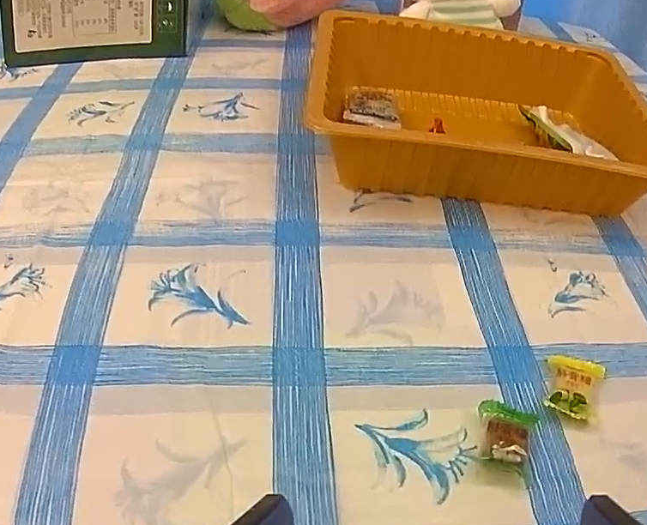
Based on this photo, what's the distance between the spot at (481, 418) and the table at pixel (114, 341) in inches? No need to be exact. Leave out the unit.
8
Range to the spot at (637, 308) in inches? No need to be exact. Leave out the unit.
15
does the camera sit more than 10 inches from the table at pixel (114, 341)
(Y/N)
Y
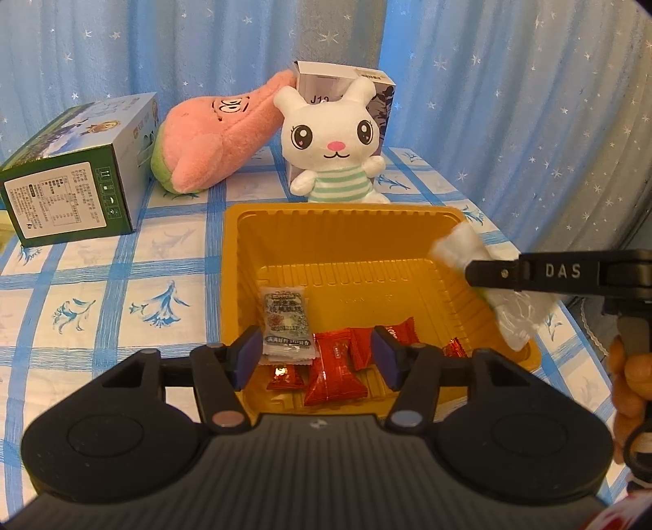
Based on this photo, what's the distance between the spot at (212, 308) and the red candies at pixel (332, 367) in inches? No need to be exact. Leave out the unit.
5
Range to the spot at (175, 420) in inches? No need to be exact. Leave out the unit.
2
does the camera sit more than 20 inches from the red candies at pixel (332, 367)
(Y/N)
N
